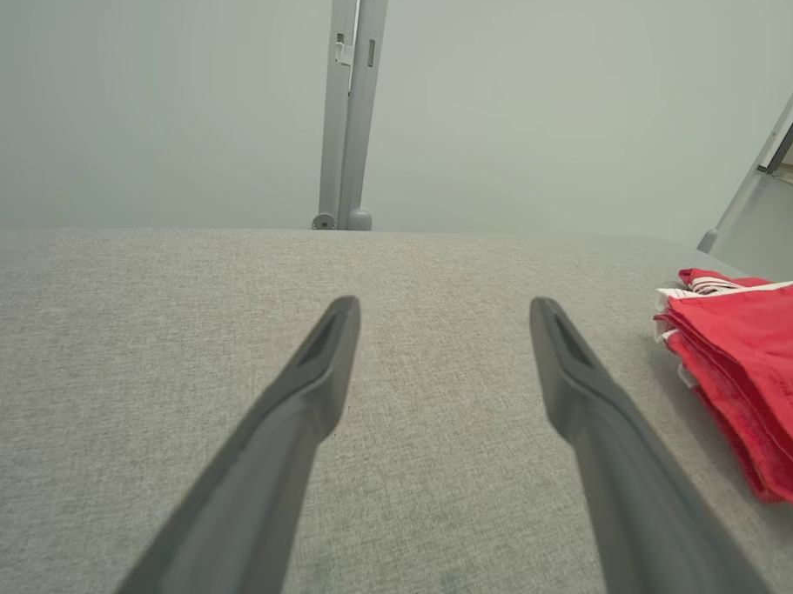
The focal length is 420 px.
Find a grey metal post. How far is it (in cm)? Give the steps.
Location: (356, 111)
Endpoints: (324, 107), (373, 110)
Apparent size = sqrt((373 - 324)**2 + (110 - 107)**2) = 49 px
Physical size ~ 7.3 cm
Depth = focal length * physical size / apparent size = 420 * 7.3 / 49 = 62.6 cm
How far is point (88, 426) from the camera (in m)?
0.172
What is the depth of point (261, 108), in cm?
58.3
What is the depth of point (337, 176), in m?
0.682
